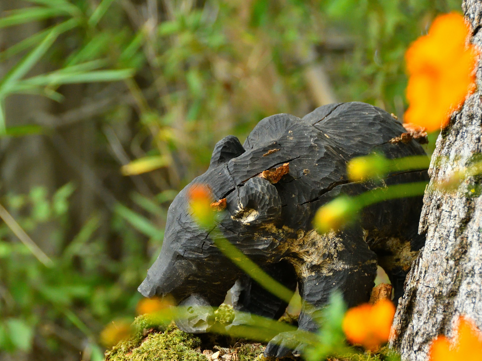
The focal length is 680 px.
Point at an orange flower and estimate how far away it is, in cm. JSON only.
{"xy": [440, 72], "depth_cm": 33.9}
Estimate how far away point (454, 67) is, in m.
0.340
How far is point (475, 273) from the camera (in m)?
0.332
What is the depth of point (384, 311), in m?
0.377
